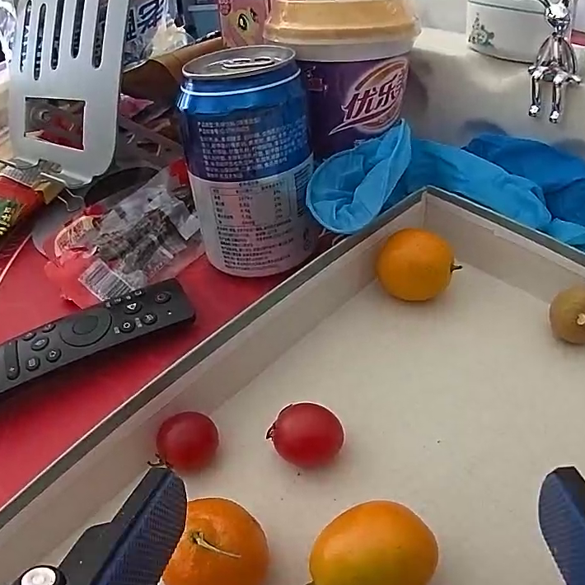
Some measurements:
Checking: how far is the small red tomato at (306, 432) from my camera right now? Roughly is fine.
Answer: 17 cm from the camera.
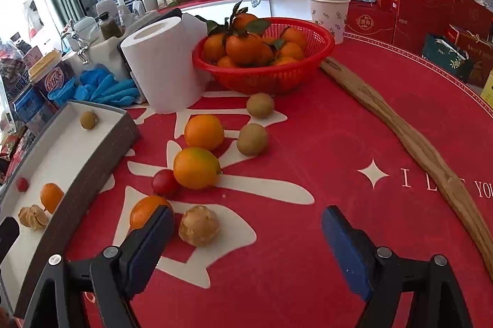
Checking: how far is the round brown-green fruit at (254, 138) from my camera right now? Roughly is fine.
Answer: 17 cm from the camera.
